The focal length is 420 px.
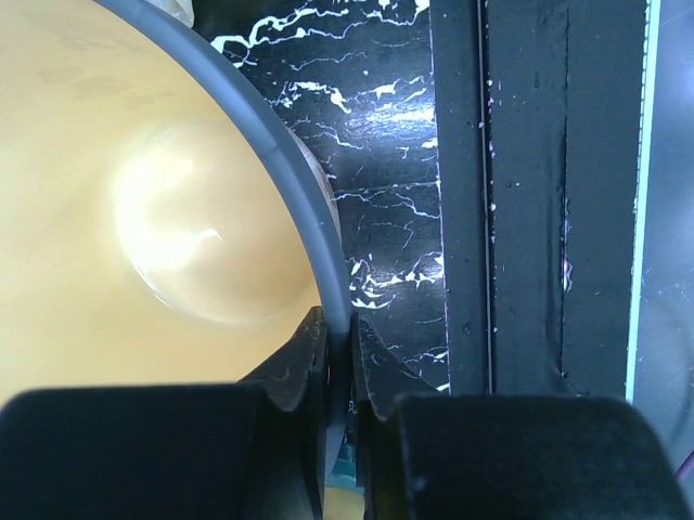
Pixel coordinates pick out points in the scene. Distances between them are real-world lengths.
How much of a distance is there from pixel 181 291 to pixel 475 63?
283 mm

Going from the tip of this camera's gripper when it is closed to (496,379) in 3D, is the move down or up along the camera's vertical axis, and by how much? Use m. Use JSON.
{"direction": "down", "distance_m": 0.091}

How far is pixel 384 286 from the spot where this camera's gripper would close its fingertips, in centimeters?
23.7

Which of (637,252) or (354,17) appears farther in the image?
(637,252)

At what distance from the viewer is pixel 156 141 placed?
229 mm

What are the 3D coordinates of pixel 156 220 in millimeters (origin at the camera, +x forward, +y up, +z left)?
(249, 26, 114)

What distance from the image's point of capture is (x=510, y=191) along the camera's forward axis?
1.170ft

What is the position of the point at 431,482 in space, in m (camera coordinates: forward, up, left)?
(0.035, -0.018, -0.007)

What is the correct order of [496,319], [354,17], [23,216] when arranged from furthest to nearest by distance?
[496,319]
[354,17]
[23,216]

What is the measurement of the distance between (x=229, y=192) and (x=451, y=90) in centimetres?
21.2

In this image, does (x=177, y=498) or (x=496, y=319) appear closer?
(x=177, y=498)

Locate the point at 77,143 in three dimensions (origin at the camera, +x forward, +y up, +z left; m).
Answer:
(0.210, 0.061, 0.136)

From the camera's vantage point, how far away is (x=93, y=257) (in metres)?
0.248

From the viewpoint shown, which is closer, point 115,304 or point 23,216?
point 23,216

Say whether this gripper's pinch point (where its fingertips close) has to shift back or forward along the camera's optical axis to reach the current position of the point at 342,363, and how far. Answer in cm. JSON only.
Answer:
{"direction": "back", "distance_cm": 2.0}

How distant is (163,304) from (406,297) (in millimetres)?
209

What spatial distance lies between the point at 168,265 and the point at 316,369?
7.31 inches

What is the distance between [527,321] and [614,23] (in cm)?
24.8

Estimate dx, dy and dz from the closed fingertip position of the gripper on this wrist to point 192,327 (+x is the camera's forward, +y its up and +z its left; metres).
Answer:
(0.106, -0.019, 0.093)

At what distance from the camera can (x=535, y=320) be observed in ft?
1.257

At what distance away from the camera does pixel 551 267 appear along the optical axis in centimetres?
37.0

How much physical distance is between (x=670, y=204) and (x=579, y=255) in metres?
0.084

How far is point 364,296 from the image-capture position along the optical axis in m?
0.387

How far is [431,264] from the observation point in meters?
0.377

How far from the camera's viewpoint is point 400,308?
0.388 metres

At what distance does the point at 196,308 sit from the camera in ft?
0.845

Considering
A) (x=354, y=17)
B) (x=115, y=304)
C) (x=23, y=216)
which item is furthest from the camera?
(x=354, y=17)
